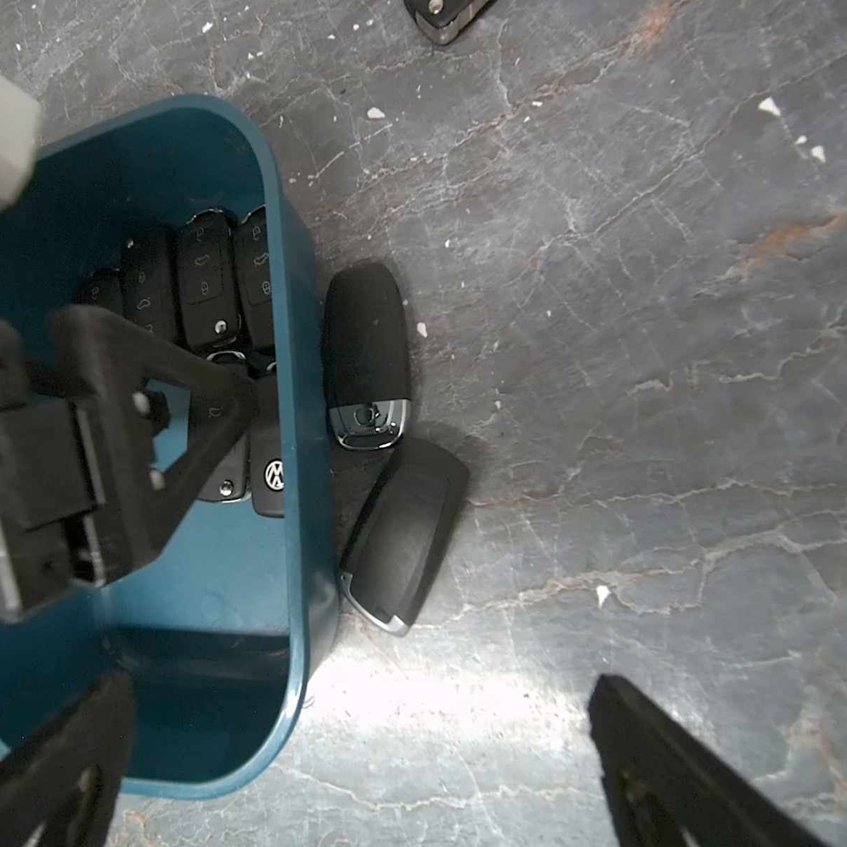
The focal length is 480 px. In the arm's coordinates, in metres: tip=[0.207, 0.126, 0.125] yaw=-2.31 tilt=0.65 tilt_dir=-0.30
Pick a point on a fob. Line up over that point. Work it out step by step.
Fob: pixel (364, 351)
Where the gripper would land: (455, 582)
Gap right in the image ≈ -0.035 m
Gap up in the image ≈ 0.093 m
Image right, in the arm's axes = (cos(yaw), sin(yaw)) = (cos(-2.31), sin(-2.31)) = (-0.674, -0.739)
Image up, in the arm's axes = (-sin(yaw), cos(yaw)) = (0.739, -0.674)
Move = gap right × image right + gap up × image up = -0.035 × (-0.674, -0.739) + 0.093 × (0.739, -0.674) = (0.092, -0.037) m
Target = tip + move = (0.207, 0.126) + (0.092, -0.037) = (0.299, 0.089) m
Distance to move = √(0.092² + (-0.037)²) = 0.099 m
Lined up to begin with (within 0.02 m)? 0.099 ≥ 0.02, so no
